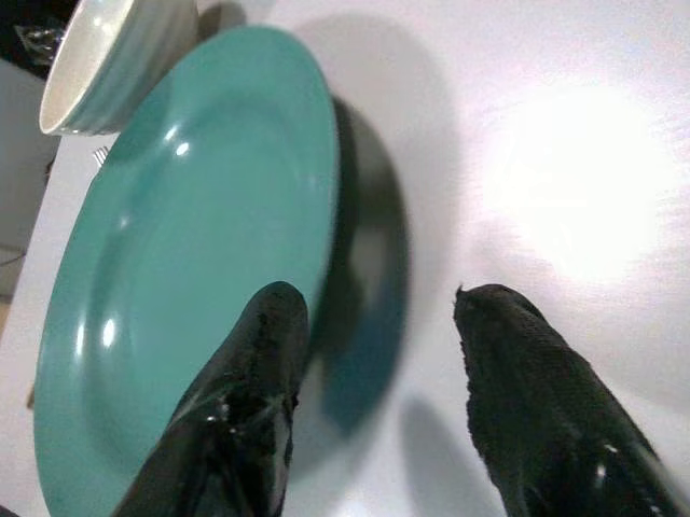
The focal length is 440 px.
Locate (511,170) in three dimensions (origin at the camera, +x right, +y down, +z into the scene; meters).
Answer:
(0.049, -0.025, 0.130)

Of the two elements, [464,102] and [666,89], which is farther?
[464,102]

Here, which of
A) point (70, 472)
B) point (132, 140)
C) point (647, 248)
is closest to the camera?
point (647, 248)

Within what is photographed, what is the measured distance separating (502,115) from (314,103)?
0.201 feet

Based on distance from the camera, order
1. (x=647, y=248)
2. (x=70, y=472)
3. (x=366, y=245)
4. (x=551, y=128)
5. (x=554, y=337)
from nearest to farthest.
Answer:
(x=554, y=337) → (x=647, y=248) → (x=551, y=128) → (x=366, y=245) → (x=70, y=472)

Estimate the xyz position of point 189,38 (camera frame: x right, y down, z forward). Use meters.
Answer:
(-0.097, -0.134, 0.269)

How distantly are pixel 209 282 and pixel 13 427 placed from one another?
0.863 feet

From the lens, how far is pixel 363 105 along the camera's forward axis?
177 millimetres

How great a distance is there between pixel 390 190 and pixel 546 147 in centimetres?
5.3

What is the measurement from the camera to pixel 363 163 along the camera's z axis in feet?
0.55

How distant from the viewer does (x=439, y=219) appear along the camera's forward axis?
0.464 feet

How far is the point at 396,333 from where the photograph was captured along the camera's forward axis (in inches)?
5.54

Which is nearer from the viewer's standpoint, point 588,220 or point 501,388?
point 501,388

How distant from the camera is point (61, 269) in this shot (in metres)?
0.27

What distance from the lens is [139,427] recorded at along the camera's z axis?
0.20 m

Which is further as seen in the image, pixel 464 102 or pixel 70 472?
pixel 70 472

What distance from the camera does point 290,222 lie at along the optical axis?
17.1cm

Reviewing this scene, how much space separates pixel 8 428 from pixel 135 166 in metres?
0.25

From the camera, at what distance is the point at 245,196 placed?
197mm

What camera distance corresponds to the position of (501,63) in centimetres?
14.1

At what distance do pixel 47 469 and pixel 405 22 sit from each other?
0.26m

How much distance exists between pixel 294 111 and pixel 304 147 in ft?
0.05

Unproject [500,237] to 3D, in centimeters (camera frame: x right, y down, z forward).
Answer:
(4.5, -0.5, 12.7)
